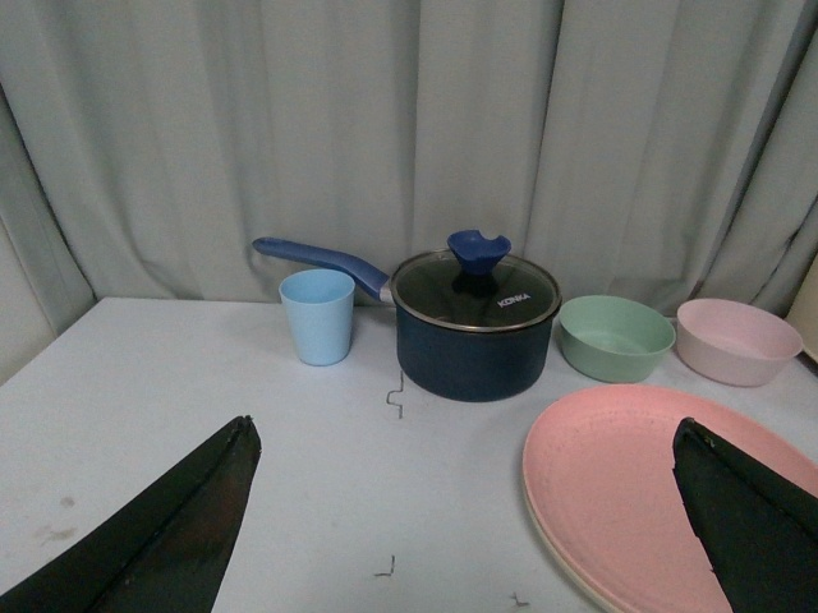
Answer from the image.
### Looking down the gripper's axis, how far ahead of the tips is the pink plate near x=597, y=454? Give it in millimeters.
approximately 233 millimeters

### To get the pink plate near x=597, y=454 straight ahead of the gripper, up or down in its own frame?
down

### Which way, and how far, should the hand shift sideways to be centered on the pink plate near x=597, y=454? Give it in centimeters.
right by 15.0 centimeters

